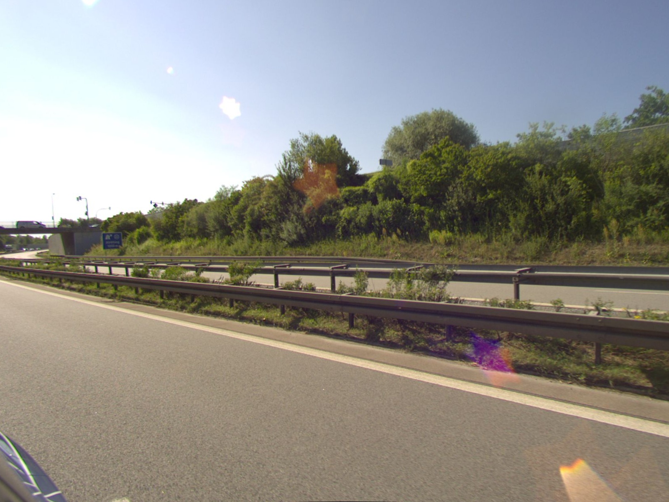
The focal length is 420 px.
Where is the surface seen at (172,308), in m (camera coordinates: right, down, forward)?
(-4.52, 1.57, 11.84)

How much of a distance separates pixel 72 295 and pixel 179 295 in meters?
7.57

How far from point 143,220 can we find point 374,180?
166 feet

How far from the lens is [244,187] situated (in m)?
45.2

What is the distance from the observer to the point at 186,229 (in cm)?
5085

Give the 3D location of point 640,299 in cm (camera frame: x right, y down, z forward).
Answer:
(600, 92, 797)

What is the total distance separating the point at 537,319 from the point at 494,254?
60.7ft

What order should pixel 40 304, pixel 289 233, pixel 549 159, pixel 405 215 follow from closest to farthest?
pixel 40 304
pixel 549 159
pixel 405 215
pixel 289 233

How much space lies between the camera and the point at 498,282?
6.99 m

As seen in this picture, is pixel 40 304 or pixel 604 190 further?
pixel 604 190

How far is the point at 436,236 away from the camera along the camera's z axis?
25.7 metres

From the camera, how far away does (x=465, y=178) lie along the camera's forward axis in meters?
26.4

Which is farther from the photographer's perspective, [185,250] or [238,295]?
[185,250]

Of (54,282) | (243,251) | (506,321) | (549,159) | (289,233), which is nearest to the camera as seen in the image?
(506,321)

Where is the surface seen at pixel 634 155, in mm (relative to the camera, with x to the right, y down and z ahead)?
(14487, -4482, 19615)

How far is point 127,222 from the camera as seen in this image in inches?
2892

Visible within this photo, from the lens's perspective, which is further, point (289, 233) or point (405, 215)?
point (289, 233)

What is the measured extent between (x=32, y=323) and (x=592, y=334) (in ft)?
36.9

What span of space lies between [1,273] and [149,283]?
107 feet

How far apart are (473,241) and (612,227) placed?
6943mm

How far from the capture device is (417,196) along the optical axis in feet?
88.9

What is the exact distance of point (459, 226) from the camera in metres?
25.1

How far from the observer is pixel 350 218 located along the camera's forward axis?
3146 cm
